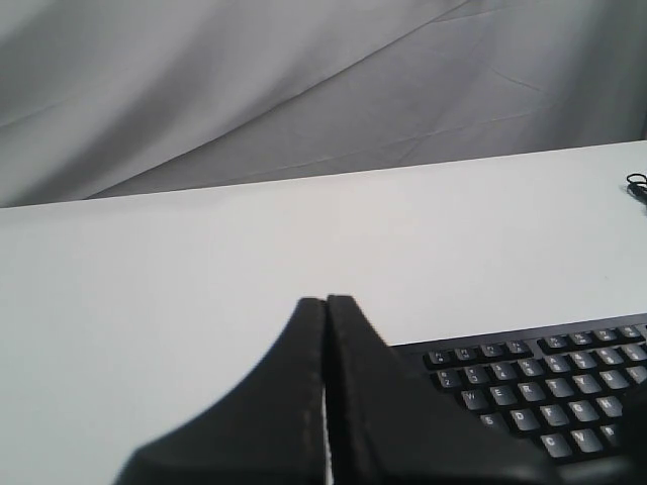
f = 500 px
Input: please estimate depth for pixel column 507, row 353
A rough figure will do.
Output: 0.34 meters.
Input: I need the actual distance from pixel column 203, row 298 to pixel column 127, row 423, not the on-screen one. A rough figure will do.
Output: 0.13 meters.
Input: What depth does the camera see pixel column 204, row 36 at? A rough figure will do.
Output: 0.87 meters.
